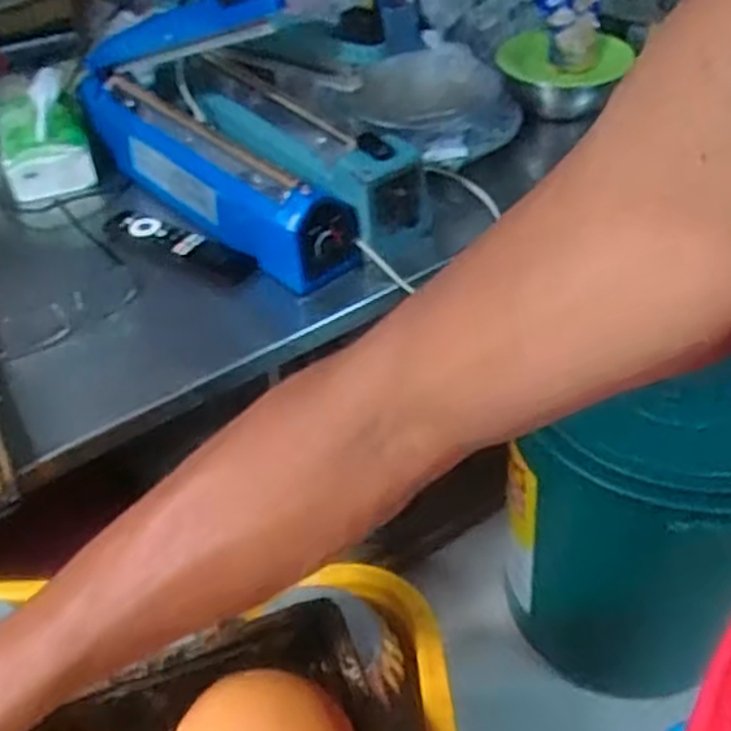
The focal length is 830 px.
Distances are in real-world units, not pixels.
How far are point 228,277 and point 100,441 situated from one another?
0.667ft

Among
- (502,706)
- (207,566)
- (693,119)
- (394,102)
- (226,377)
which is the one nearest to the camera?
(693,119)

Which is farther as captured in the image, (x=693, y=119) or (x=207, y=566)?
(x=207, y=566)

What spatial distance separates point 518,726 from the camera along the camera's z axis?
1.23m

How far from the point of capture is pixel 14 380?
2.270 ft

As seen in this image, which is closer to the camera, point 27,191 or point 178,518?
point 178,518

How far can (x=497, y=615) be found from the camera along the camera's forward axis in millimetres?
1330

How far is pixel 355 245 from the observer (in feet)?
2.50

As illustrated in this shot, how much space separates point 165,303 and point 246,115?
24.9 centimetres

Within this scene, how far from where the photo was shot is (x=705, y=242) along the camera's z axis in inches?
8.94

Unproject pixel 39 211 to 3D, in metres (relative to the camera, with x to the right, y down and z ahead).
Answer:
(-0.342, -0.162, 0.851)

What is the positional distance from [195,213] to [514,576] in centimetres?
78.5

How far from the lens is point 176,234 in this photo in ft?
2.65

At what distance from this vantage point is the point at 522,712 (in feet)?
4.10

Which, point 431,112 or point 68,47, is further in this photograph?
point 68,47

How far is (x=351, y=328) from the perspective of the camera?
744 millimetres

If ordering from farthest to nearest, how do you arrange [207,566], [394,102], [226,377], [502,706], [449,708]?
[502,706]
[394,102]
[226,377]
[449,708]
[207,566]

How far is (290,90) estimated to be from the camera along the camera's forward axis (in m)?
0.82

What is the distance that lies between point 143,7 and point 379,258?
541mm

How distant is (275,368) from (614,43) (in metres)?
0.57

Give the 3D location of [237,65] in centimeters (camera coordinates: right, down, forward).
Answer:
(-13.6, -31.6, 86.7)

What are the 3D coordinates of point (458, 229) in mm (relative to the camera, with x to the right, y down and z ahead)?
(93, -138, 848)

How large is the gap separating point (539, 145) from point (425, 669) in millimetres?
631
